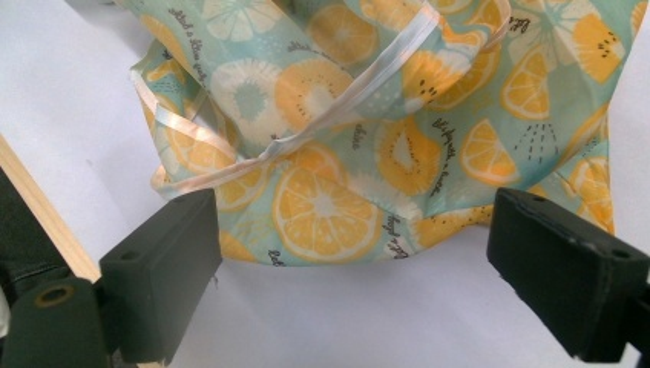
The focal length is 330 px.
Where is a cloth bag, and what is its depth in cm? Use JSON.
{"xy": [345, 154], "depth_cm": 15.4}
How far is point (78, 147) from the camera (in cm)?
23.6
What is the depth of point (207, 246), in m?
0.088
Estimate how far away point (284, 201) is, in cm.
15.5
